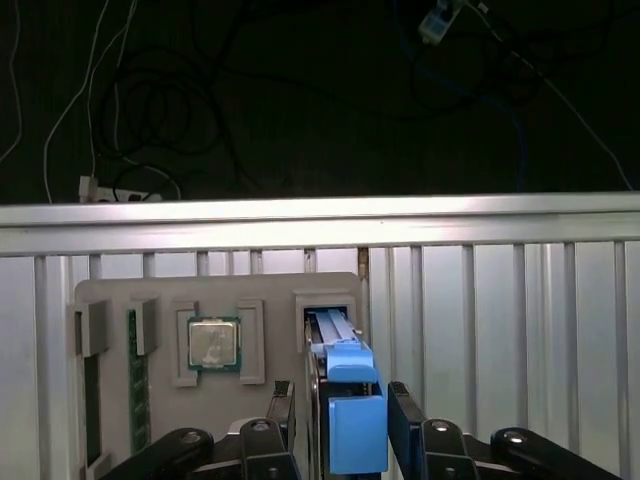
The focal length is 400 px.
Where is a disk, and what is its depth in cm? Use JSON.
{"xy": [355, 420], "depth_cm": 13.6}
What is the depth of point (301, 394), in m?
0.28
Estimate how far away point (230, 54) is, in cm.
111.3
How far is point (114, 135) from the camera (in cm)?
111.8
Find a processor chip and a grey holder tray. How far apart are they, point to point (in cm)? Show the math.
Processor chip: pixel (213, 343), depth ~ 27.1 cm
Grey holder tray: pixel (270, 290), depth ~ 28.5 cm
Difference in the image plane ~ 5.1 cm
Depth difference = 28.5 - 27.1 = 1.4 cm
Total distance = sqrt(difference in the image plane**2 + depth difference**2) = sqrt(5.1**2 + 1.4**2) = 5.3 cm
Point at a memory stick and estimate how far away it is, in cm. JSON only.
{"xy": [133, 370], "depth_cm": 25.9}
